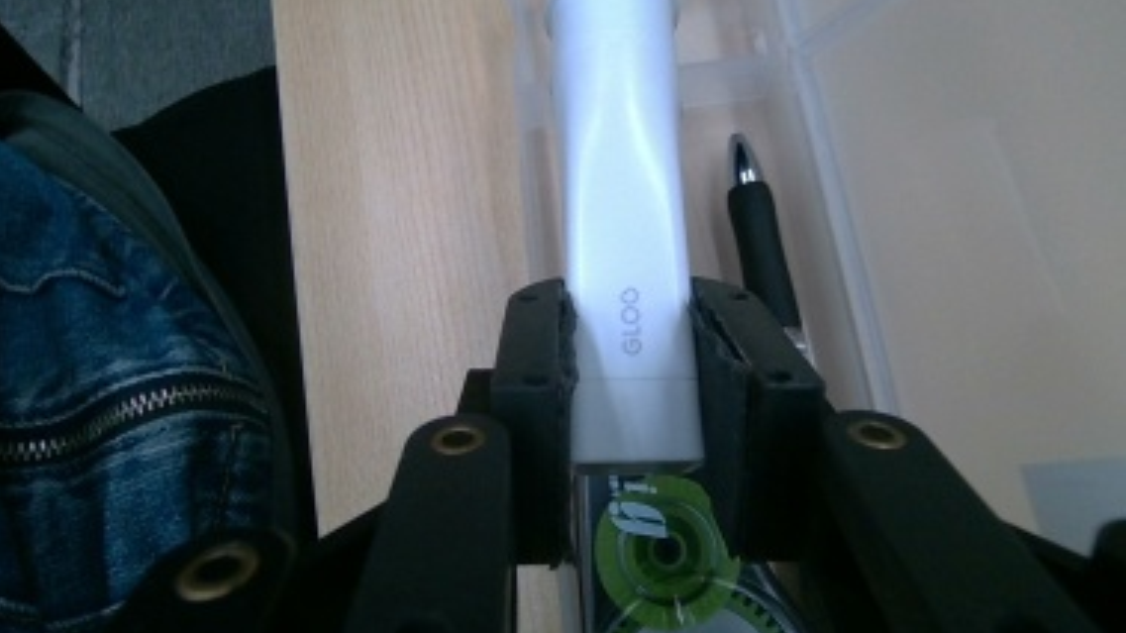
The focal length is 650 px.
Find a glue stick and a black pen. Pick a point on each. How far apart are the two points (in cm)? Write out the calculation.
Glue stick: at (619, 212), depth ≈ 10.5 cm
Black pen: at (767, 245), depth ≈ 16.0 cm
Gap in the image plane ≈ 4.1 cm
Depth gap = 16.0 - 10.5 = 5.5 cm
Straight-line distance = √(gap in the image plane² + depth gap²) = √(4.1² + 5.5²) = 6.9 cm
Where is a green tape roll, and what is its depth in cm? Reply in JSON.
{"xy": [664, 554], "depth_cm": 13.5}
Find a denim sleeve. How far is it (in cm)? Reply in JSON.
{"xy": [75, 375], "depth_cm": 18.1}
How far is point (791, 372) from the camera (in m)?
0.075
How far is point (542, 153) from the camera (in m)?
0.182
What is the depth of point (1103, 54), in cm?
18.0
